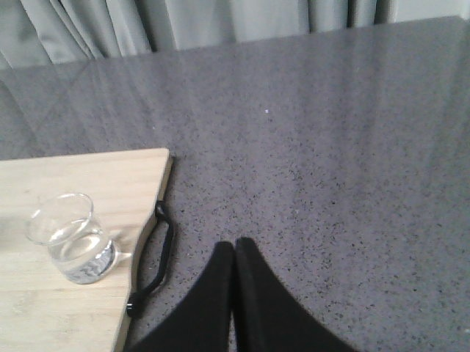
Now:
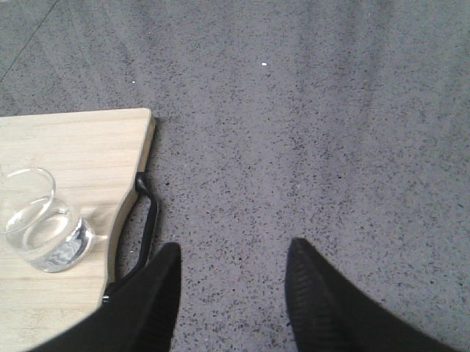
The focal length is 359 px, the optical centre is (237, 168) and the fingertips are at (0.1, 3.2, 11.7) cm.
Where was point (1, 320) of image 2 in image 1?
[39, 324]
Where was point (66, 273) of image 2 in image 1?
[95, 285]
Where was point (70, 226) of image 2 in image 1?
[102, 244]
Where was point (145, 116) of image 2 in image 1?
[163, 154]
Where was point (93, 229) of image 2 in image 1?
[119, 247]
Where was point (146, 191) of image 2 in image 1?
[164, 217]
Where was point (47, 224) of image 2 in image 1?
[81, 242]
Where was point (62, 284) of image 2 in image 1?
[92, 293]
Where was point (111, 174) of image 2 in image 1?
[134, 202]
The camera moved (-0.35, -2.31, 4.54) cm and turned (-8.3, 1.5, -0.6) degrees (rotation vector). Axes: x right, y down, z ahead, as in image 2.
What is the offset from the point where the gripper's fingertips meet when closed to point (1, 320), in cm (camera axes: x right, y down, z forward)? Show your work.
Same point in image 1: (39, 324)
Lens distortion: small
With the camera's turn undone = (39, 324) rotated by (8.3, -1.5, 0.6) degrees = (36, 265)
Parallax in y = 265 - 320 = -55 px
Pixels from centre = 265 - 168 = 97 px
Depth = (focal length * move down - pixels from centre * move ahead) / parallax = (359 * (-2.31) - 97 * 4.54) / (-55) = (-829.29 - 440.38) / (-55) = -1269.67 / (-55) = 23.1 cm
Right of the camera = (x - centre x) * depth / focal length = (1 - 237) * 23.1 / 359 = -15.2 cm
Down from the camera = (y - centre y) * depth / focal length = (320 - 168) * 23.1 / 359 = 9.8 cm
From the fingertips = (right, down, depth) - fingertips = (-15.2, 9.8, 23.1) - (0.1, 3.2, 11.7) = (-15.3, 6.6, 11.4) cm
Between the fingers? no
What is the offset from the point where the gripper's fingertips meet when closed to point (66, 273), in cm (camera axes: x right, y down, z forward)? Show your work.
Same point in image 1: (95, 285)
Lens distortion: small
With the camera's turn undone = (95, 285) rotated by (8.3, -1.5, 0.6) degrees = (88, 229)
Parallax in y = 229 - 273 = -44 px
Pixels from centre = 229 - 168 = 61 px
Depth = (focal length * move down - pixels from centre * move ahead) / parallax = (359 * (-2.31) - 61 * 4.54) / (-44) = (-829.29 - 276.94) / (-44) = -1106.23 / (-44) = 25.1 cm
Right of the camera = (x - centre x) * depth / focal length = (66 - 237) * 25.1 / 359 = -12.0 cm
Down from the camera = (y - centre y) * depth / focal length = (273 - 168) * 25.1 / 359 = 7.3 cm
From the fingertips = (right, down, depth) - fingertips = (-12.0, 7.3, 25.1) - (0.1, 3.2, 11.7) = (-12.1, 4.1, 13.4) cm
Between the fingers? no
